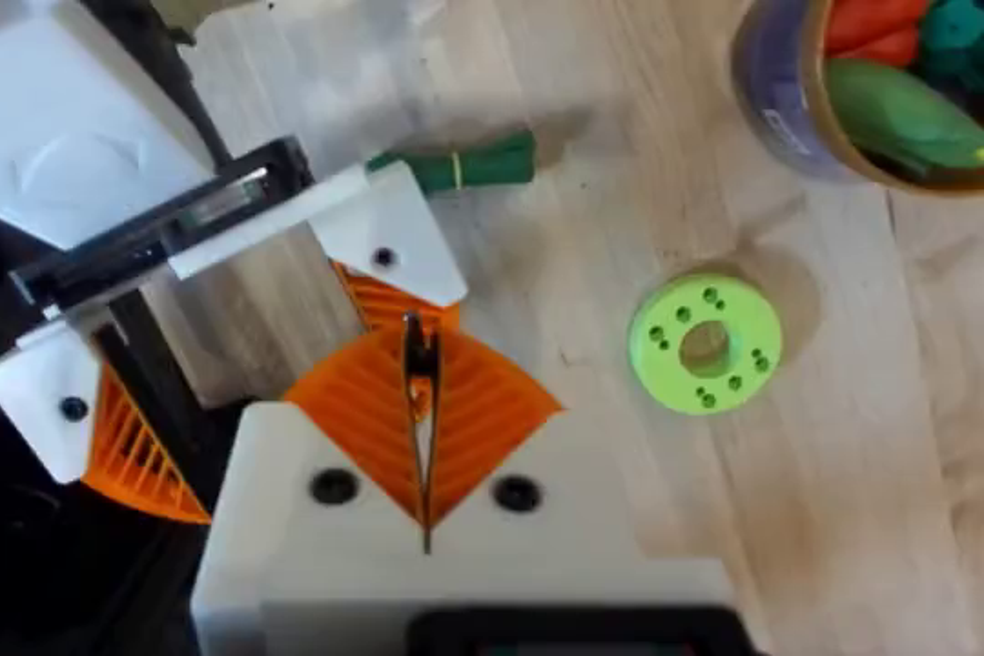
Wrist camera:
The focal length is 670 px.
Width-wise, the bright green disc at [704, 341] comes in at 86 mm.
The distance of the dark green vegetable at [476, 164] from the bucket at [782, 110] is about 154 mm.
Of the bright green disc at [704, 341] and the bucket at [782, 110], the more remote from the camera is the bright green disc.
